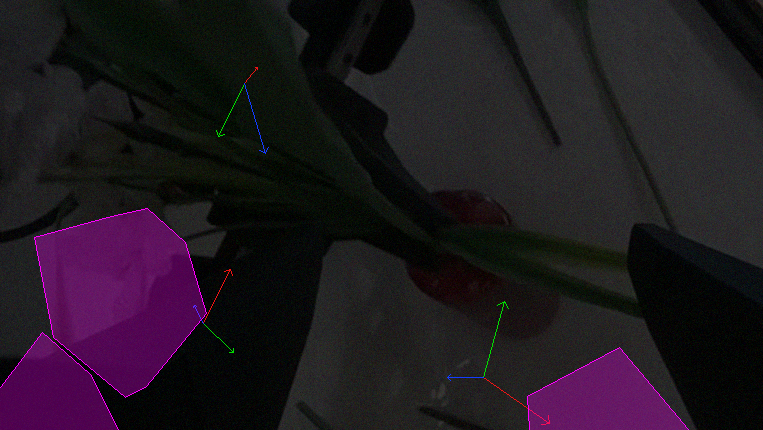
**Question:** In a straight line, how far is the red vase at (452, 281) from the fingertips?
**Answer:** 4.4 inches.

